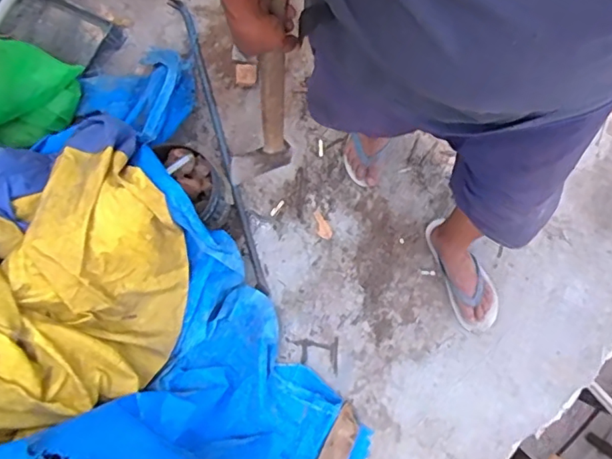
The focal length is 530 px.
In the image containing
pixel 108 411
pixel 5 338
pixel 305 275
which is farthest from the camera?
pixel 305 275

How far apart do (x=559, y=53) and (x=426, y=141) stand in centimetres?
102.8

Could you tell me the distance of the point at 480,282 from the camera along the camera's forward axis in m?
1.169

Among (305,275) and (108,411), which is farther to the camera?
(305,275)

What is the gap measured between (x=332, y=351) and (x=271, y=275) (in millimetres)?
231

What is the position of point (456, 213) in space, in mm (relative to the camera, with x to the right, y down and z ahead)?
(320, -37, 1098)

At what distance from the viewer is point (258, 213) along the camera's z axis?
1334 millimetres

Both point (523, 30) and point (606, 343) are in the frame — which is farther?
point (606, 343)

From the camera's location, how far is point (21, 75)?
3.928 feet

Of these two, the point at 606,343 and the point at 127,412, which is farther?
the point at 606,343

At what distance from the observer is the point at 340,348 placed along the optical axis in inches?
50.71

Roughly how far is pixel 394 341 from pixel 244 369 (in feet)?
1.165

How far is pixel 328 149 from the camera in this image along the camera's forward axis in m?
1.337

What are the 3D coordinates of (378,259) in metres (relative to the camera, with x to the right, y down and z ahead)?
(0.182, 0.070, 1.306)

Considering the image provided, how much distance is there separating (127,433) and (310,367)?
0.453 m

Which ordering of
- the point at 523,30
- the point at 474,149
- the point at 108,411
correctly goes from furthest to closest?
the point at 108,411 > the point at 474,149 > the point at 523,30

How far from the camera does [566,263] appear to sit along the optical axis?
1.282 metres

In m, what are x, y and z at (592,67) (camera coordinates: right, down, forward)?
(0.187, -0.106, 0.322)

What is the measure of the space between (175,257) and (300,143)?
43.4 centimetres

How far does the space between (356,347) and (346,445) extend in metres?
0.210

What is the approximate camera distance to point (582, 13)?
0.905 feet

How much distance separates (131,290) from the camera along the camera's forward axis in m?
1.086

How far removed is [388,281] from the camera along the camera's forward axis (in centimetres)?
129.7
